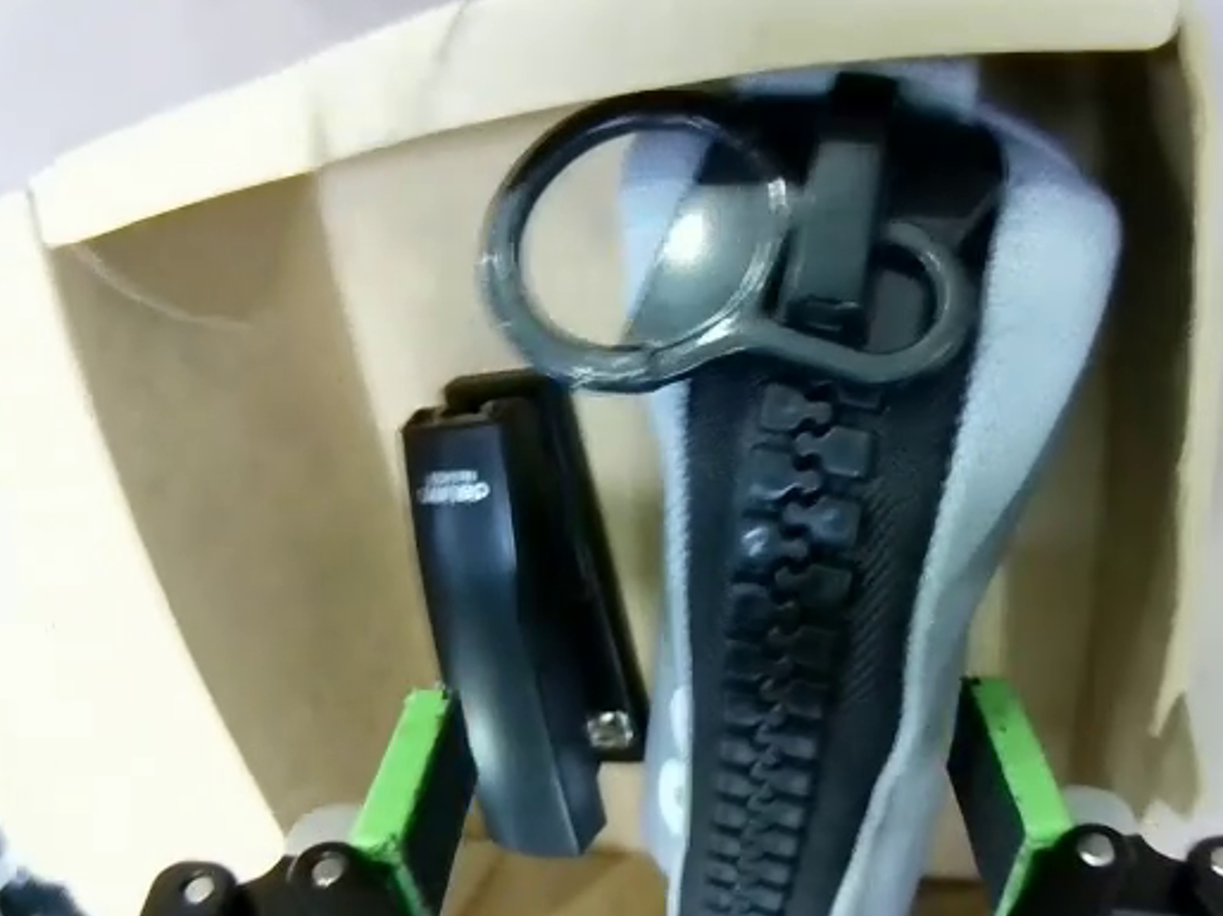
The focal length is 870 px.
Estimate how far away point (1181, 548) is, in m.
0.101
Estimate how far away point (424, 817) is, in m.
0.112
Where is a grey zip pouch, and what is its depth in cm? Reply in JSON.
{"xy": [807, 612], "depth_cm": 10.5}
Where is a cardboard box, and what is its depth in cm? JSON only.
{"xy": [186, 498], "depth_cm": 16.4}
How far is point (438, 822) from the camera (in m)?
0.117
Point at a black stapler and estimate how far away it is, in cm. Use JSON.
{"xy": [510, 612], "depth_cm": 18.5}
